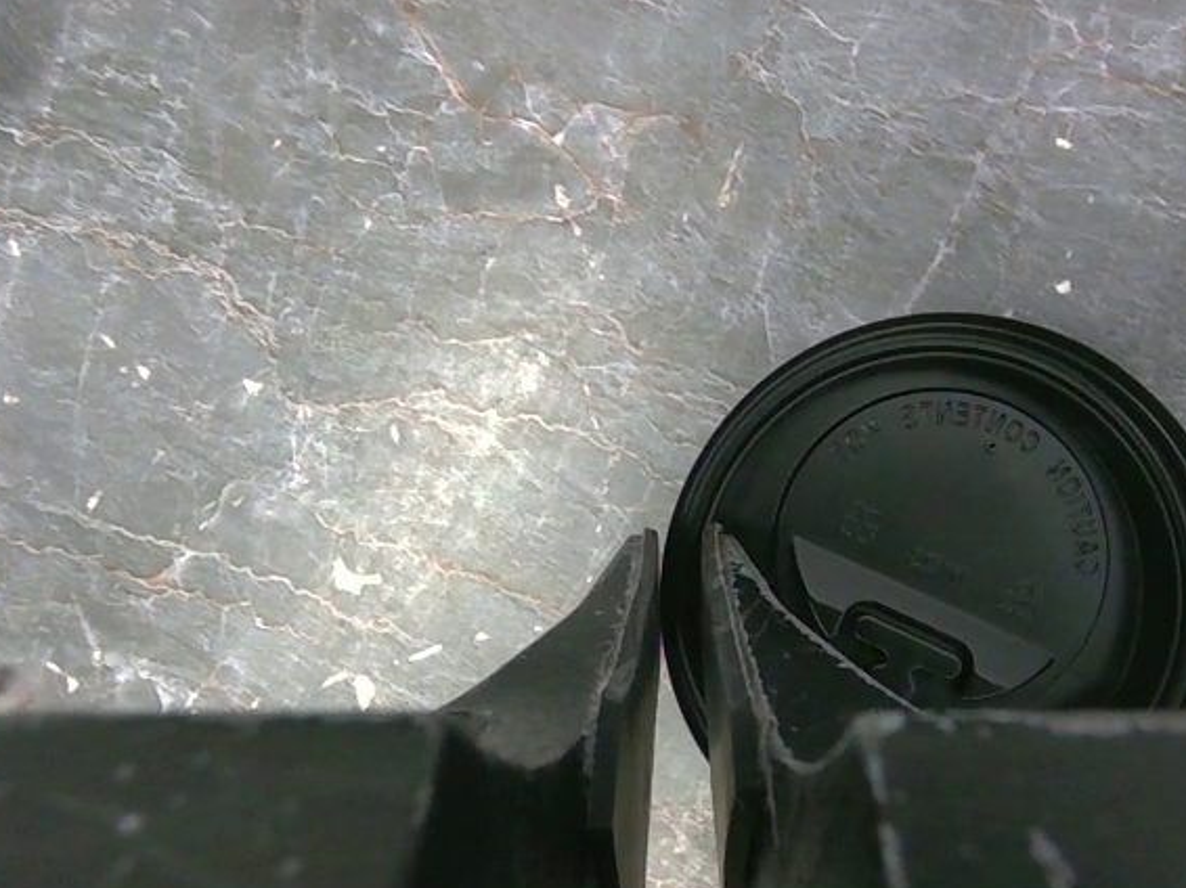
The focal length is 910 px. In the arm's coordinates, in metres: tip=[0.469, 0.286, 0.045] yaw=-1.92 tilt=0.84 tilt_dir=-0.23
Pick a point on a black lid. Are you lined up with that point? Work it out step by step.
Black lid: at (977, 512)
Spot straight below the gripper: (683, 548)
Gap right in the image ≈ 0.049 m
Gap up in the image ≈ 0.006 m
Image right, in the arm's axes = (cos(yaw), sin(yaw)) = (cos(-1.92), sin(-1.92)) = (-0.342, -0.940)
Image up, in the arm's axes = (-sin(yaw), cos(yaw)) = (0.940, -0.342)
Move = gap right × image right + gap up × image up = 0.049 × (-0.342, -0.940) + 0.006 × (0.940, -0.342) = (-0.011, -0.048) m
Target = tip + move = (0.469, 0.286) + (-0.011, -0.048) = (0.458, 0.238) m
Distance to move = √((-0.011)² + (-0.048)²) = 0.049 m
Lined up (within 0.02 m)? 0.049 ≥ 0.02, so no
